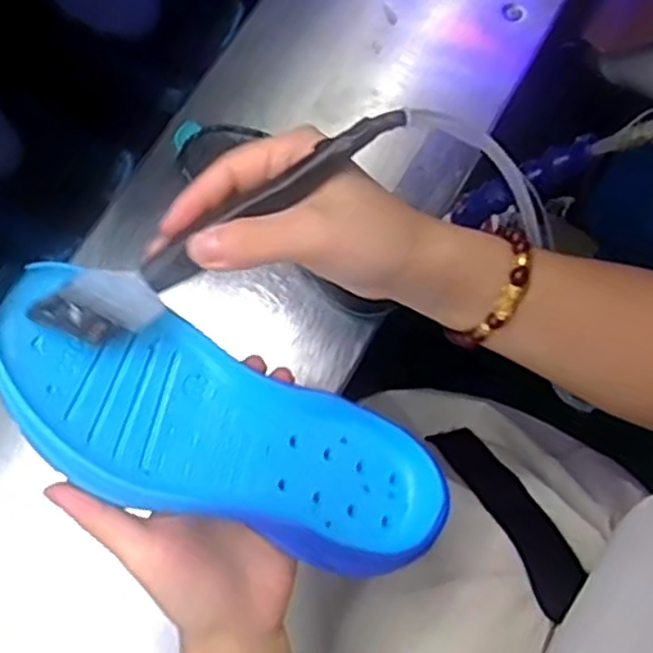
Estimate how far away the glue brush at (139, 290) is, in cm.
31.9
